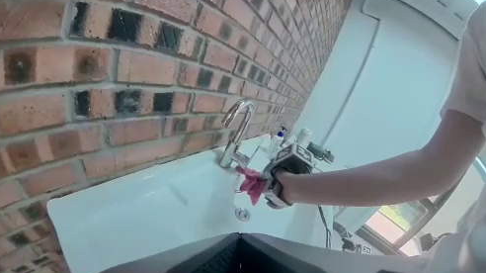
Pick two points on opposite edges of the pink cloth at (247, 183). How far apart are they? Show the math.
Actual size ≈ 9.0 cm
Edges: (240, 191), (258, 173)
Size in pixels = sqrt((258 - 240)^2 + (191 - 173)^2) = 25 px
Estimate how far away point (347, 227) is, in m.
1.519
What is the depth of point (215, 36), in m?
0.272
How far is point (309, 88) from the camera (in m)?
1.292
